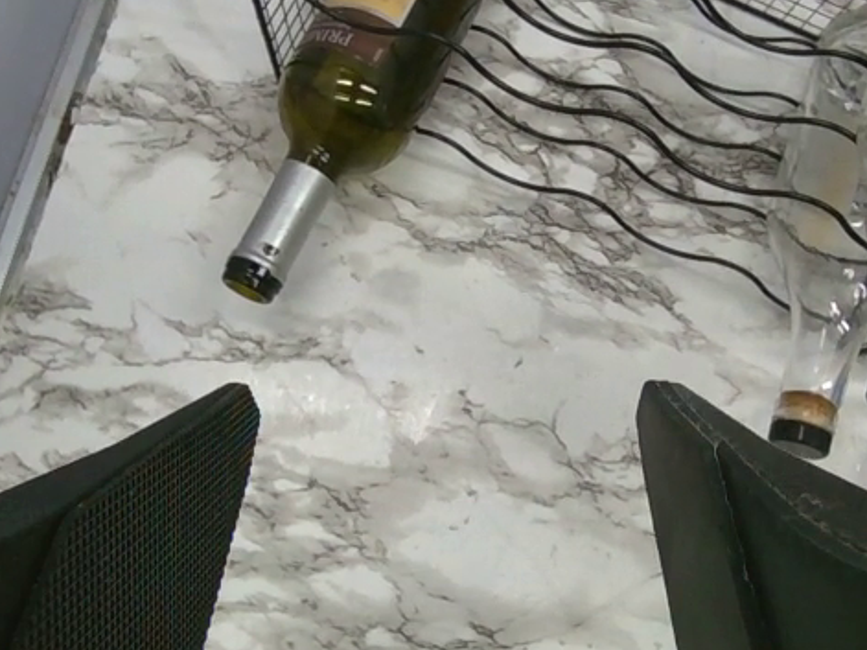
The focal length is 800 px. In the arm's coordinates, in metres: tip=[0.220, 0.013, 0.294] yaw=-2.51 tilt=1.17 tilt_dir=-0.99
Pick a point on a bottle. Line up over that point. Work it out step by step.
Bottle: at (359, 76)
Spot straight below the gripper: (406, 490)
Error right in the image ≈ -0.028 m
Error up in the image ≈ 0.192 m
Image right, in the arm's axes = (cos(yaw), sin(yaw)) = (cos(-2.51), sin(-2.51)) = (-0.807, -0.590)
Image up, in the arm's axes = (-sin(yaw), cos(yaw)) = (0.590, -0.807)
Move = error right × image right + error up × image up = -0.028 × (-0.807, -0.590) + 0.192 × (0.590, -0.807) = (0.136, -0.138) m
Goal = tip + move = (0.220, 0.013) + (0.136, -0.138) = (0.356, -0.125) m
Length of the move = √(0.136² + (-0.138)²) = 0.194 m
Already lined up (within 0.02 m)? 0.194 ≥ 0.02, so no
